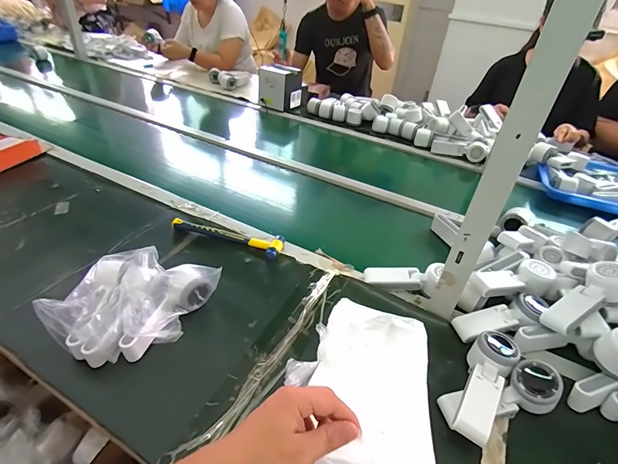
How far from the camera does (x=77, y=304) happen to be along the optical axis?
50.2 centimetres

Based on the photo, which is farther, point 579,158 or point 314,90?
point 314,90

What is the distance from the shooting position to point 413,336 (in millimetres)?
519

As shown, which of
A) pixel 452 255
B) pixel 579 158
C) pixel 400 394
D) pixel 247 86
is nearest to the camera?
pixel 400 394

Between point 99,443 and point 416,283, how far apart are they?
1.998 feet

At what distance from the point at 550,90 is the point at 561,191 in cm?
74.4

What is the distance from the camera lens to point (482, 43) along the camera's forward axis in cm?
211.6

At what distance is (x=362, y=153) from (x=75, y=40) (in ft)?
5.339

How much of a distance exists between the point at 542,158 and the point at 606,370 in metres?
0.774

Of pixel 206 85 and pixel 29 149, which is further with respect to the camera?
pixel 206 85

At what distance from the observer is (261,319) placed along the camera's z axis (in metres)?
0.596

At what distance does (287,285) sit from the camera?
2.163 feet

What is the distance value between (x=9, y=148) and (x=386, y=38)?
1.355m

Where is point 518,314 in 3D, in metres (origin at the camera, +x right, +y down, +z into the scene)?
(0.352, 0.138, 0.587)

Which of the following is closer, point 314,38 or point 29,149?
point 29,149

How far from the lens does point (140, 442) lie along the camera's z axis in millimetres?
488

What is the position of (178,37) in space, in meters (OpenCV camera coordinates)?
(-0.702, -1.047, 1.887)

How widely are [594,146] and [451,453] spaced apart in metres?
1.536

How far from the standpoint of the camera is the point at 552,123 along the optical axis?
1.496m

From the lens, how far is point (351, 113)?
1329 millimetres

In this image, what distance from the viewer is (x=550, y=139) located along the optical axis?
1263mm

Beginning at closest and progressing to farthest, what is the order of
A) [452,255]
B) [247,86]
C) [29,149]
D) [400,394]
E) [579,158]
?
[400,394] < [452,255] < [29,149] < [579,158] < [247,86]

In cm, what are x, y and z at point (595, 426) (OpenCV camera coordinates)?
(40.6, 27.5, 49.7)
